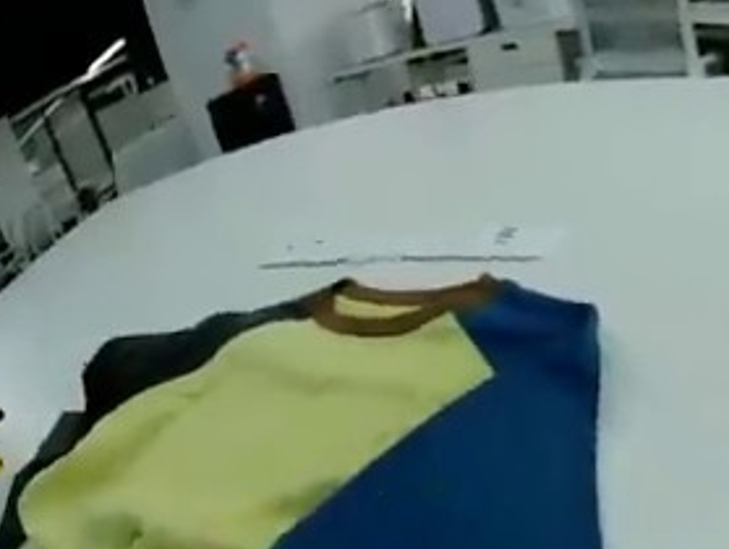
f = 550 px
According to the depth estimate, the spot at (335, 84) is 3.01 m from the camera.
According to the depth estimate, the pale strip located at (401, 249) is 0.45 m from the camera.
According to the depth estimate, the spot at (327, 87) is 3.04 m from the camera.
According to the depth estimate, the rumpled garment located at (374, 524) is 0.19 m from the camera.
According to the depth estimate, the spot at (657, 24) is 1.77 m from the camera.
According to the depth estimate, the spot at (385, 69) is 2.95 m from the camera.
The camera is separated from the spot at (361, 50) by 2.66 m.
